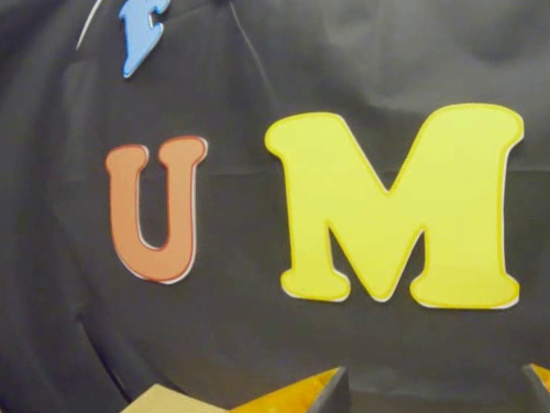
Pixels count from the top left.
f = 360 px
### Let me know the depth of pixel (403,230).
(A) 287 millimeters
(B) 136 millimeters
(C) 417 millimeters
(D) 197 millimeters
C

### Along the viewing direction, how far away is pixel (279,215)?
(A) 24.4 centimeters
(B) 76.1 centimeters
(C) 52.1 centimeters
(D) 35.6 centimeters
C

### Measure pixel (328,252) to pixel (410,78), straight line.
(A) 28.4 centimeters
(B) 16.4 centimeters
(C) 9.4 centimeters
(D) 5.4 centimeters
A

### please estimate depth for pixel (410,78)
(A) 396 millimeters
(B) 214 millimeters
A

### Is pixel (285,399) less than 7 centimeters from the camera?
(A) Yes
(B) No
B

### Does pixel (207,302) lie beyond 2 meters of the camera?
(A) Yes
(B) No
B

